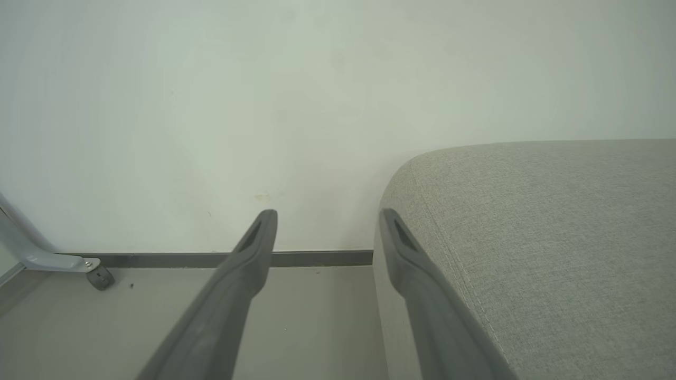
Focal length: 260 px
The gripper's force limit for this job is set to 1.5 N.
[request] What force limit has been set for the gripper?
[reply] The gripper's force limit is set to 1.5 N.
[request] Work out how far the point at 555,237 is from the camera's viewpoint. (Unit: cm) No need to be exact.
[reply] The point at 555,237 sits about 20 cm away.
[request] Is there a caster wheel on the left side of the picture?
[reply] Yes, there is a small dark caster wheel at the left.
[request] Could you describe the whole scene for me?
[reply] A large piece covered in light grey fabric, with a rounded corner, fills the right side in front of a plain pale wall. A dark baseboard runs along the bottom of the wall above a greyish floor, and a pale leg with a caster wheel is at the left. Two grey gripper fingers reach in from the bottom.
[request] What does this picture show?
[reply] It shows two grey gripper fingers in front of a pale wall, with a grey fabric-covered piece on the right and a wheeled leg on the left.
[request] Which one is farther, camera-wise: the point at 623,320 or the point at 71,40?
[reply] It would be the point at 71,40.
